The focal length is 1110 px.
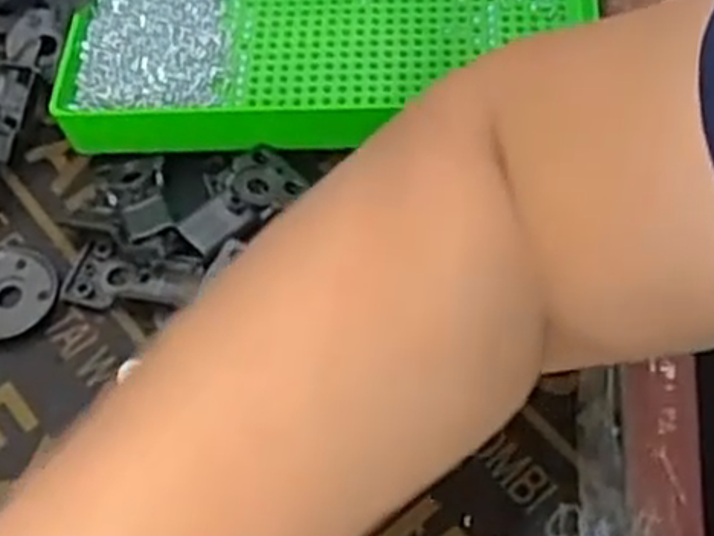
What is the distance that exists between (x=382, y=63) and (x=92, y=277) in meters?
0.168

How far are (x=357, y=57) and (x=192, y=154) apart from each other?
0.305ft

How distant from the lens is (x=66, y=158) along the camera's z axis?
524 mm

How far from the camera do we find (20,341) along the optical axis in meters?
0.475

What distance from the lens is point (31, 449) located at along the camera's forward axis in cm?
45.1

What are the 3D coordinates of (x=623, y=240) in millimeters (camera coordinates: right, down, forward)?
(75, -8, 307)

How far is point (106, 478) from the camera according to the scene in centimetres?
28.2

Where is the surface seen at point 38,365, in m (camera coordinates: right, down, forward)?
(-0.132, 0.040, 0.469)

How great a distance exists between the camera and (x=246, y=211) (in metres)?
0.479

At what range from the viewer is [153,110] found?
49.0 cm

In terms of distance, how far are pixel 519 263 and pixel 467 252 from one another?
0.049 feet

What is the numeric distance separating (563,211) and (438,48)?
0.772 feet

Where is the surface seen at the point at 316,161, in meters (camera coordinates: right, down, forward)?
(-0.018, -0.049, 0.504)

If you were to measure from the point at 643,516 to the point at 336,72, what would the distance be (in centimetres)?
24.8

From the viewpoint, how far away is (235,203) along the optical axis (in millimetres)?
479

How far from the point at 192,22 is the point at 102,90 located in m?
0.060

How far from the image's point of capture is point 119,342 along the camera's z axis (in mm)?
468

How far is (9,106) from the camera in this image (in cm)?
52.4
